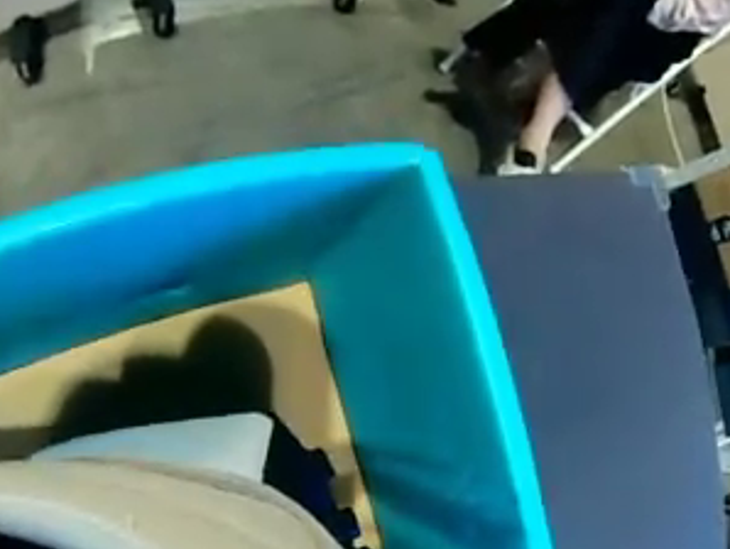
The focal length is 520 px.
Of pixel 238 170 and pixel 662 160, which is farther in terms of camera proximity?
pixel 662 160

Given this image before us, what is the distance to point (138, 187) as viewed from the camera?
11.7 centimetres

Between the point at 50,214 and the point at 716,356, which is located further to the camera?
the point at 716,356

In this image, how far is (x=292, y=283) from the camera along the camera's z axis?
0.258m

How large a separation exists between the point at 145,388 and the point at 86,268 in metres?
0.105

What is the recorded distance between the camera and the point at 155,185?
11.8cm

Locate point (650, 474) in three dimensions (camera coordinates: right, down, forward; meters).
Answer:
(0.216, 0.139, 0.322)

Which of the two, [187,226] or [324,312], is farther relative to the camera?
[324,312]

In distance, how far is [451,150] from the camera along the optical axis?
4.293 feet

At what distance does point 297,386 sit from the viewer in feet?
0.814

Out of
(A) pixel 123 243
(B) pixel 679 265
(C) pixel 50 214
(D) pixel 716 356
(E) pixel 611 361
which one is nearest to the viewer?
(C) pixel 50 214

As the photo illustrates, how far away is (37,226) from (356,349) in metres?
0.143

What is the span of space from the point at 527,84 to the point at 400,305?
1.222 meters

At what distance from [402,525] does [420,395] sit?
0.266 feet

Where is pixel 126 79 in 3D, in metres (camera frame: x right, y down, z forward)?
(-0.553, -0.493, 1.077)

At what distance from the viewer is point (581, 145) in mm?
1369

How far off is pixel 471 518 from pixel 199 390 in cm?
14.2

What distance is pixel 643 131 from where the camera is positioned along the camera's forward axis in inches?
67.02

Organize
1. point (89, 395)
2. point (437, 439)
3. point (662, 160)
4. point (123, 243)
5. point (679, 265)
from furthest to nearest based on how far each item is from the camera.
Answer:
1. point (662, 160)
2. point (679, 265)
3. point (89, 395)
4. point (437, 439)
5. point (123, 243)

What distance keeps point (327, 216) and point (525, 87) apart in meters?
1.226

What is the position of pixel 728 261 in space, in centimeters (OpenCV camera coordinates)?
(86.9, -8.7, 103.0)

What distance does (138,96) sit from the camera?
3.531ft

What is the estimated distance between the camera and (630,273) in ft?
1.181
